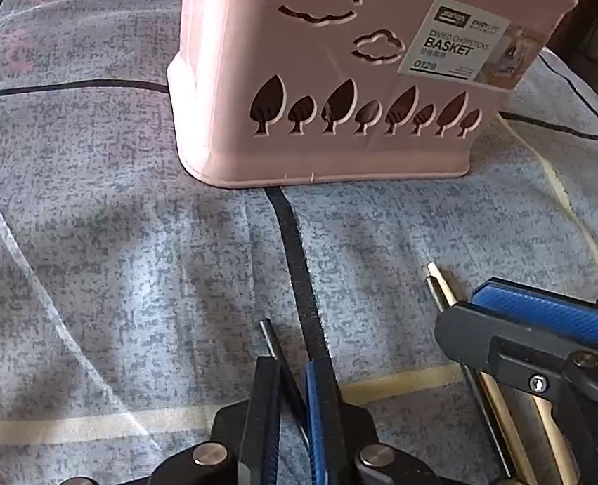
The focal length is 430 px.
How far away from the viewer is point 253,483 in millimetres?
72

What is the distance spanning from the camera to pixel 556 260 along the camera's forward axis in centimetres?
18.8

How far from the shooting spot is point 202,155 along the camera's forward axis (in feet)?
0.533

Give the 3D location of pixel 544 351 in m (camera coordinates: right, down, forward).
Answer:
(0.065, 0.028, 0.098)

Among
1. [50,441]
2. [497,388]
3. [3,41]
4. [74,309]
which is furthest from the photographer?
[3,41]

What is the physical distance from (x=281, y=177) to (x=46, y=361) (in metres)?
0.110

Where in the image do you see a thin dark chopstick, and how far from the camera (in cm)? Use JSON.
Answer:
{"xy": [271, 338], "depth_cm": 13.1}

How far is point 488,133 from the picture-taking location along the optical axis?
0.235 m

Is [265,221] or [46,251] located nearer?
[46,251]

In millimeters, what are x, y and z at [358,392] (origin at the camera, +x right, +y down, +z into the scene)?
(18, 46, 128)

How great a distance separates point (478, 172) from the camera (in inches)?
8.35

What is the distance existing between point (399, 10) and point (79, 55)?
164 millimetres

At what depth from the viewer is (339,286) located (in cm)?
14.9

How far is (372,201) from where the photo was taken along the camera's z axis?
17.7cm

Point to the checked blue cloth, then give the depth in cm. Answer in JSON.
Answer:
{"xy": [20, 224], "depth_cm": 12.9}

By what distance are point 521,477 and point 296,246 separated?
11.8 centimetres

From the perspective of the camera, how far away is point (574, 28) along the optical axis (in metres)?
2.373

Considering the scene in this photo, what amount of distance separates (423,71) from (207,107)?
81 mm
